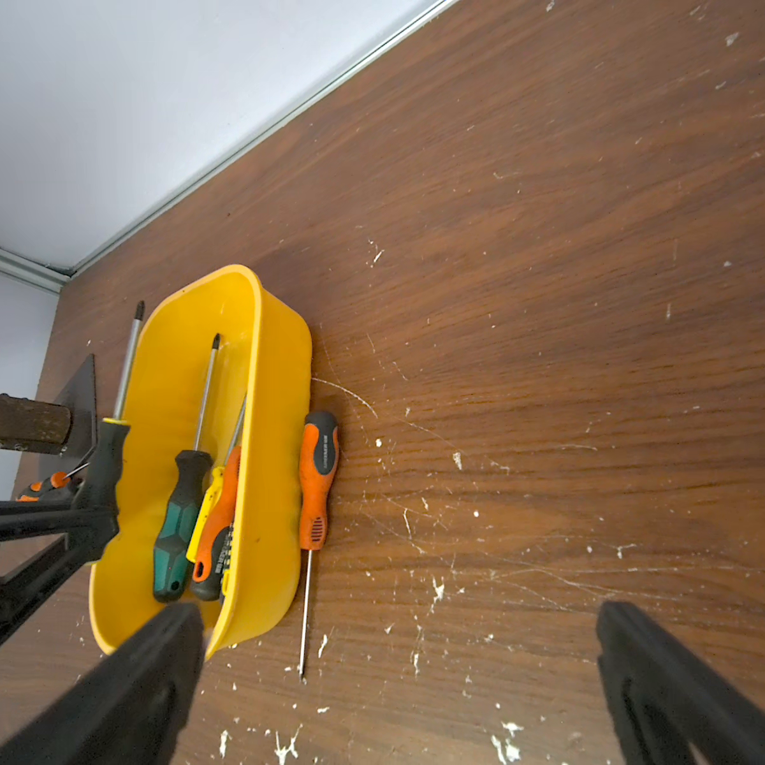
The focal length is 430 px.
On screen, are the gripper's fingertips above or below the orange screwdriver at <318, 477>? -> below
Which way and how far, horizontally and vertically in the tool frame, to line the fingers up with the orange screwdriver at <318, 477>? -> left 4.3cm, down 9.0cm
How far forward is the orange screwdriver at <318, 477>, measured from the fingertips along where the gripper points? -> 16.6cm
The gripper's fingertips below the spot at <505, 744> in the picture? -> no
